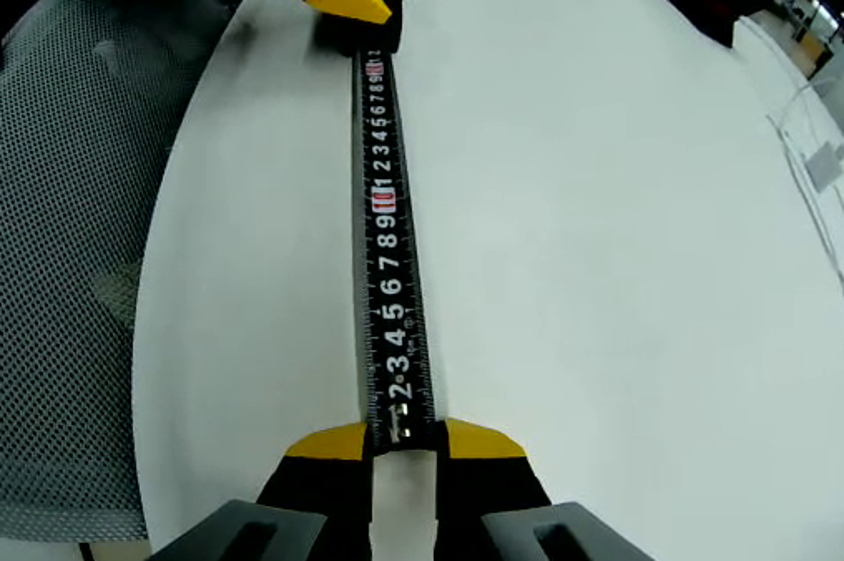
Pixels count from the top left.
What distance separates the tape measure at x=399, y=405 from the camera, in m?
Estimated at 0.109 m.
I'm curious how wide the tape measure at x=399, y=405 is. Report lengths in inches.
Somewhere near 0.9 in.
